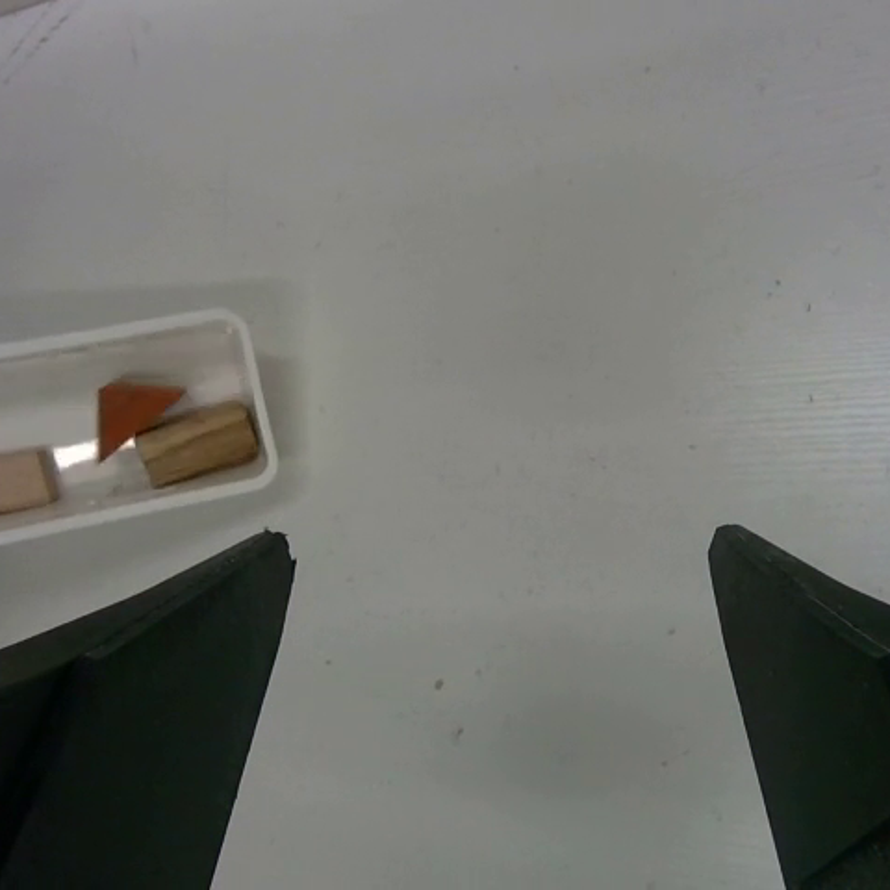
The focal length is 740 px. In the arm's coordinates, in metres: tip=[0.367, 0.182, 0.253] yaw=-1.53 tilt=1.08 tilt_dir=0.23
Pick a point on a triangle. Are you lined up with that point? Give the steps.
Triangle: at (127, 406)
Spot straight below the gripper: (672, 560)
Error right in the image ~ -0.329 m
Error up in the image ~ 0.102 m
Image right, in the arm's axes = (cos(yaw), sin(yaw)) = (cos(-1.53), sin(-1.53)) = (0.041, -0.999)
Image up, in the arm's axes = (-sin(yaw), cos(yaw)) = (0.999, 0.041)
Move = error right * image right + error up * image up = -0.329 * (0.041, -0.999) + 0.102 * (0.999, 0.041) = (0.088, 0.333) m
Target = tip + move = (0.367, 0.182) + (0.088, 0.333) = (0.455, 0.515) m
Distance to move = sqrt(0.088**2 + 0.333**2) = 0.344 m
Lined up (within 0.02 m)? 0.344 >= 0.02, so no
